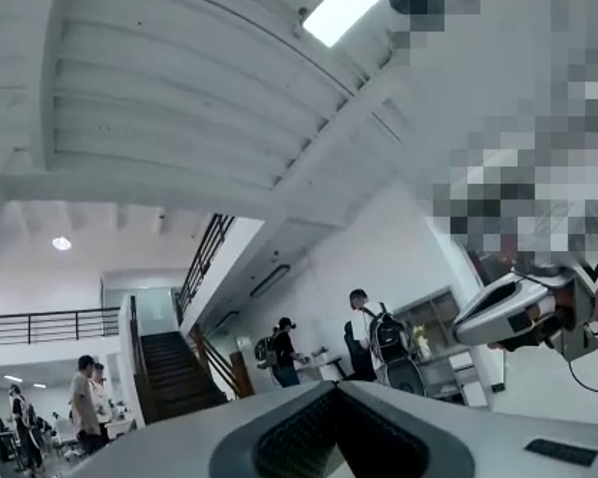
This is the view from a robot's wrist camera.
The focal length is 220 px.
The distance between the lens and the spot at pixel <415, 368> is 4.8 feet.
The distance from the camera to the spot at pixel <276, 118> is 5.3 feet.
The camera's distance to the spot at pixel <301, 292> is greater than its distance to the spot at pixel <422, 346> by 6.1 feet.
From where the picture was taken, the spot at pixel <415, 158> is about 7.9 feet away.
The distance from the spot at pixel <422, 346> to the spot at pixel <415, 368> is 1.3 feet.
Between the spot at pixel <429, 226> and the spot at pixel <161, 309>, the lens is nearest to the spot at pixel <429, 226>.
